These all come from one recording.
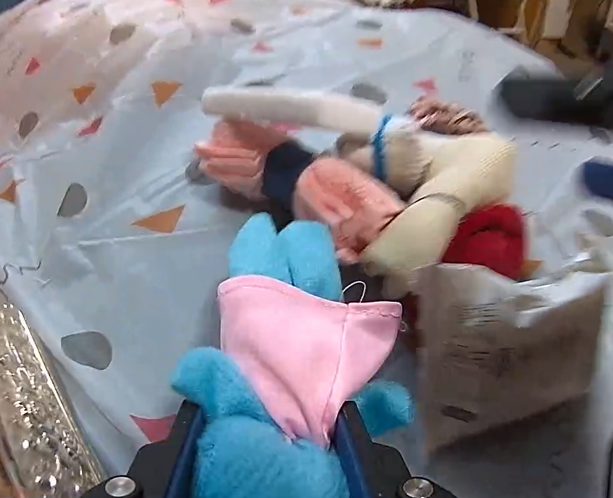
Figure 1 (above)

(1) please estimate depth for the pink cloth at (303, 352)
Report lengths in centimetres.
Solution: 11.9 cm
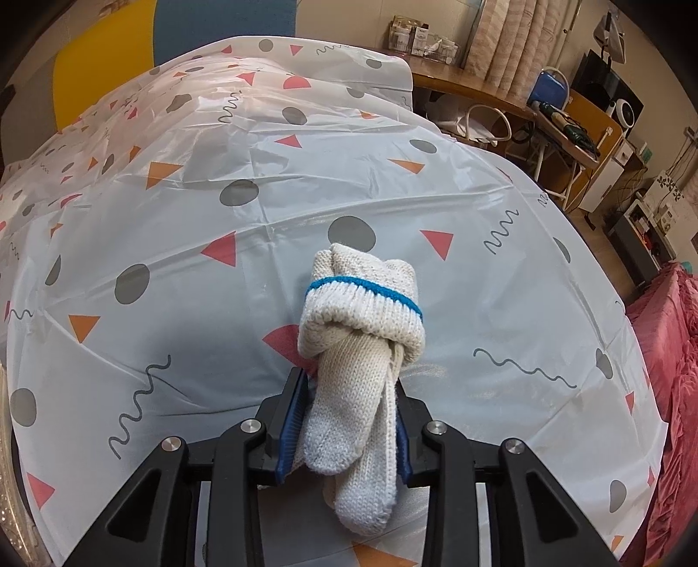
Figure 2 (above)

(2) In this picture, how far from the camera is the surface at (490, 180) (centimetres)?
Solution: 22.7 cm
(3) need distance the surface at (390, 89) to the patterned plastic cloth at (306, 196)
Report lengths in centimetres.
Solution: 40.8 cm
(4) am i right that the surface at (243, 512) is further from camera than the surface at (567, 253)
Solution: nope
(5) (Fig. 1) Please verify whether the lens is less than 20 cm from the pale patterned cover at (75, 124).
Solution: nope
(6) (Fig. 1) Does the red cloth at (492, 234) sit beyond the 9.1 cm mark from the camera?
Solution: yep
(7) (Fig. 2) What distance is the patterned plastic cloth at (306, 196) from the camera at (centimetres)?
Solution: 18.4 cm
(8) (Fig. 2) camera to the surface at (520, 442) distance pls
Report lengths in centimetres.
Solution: 6.1 cm
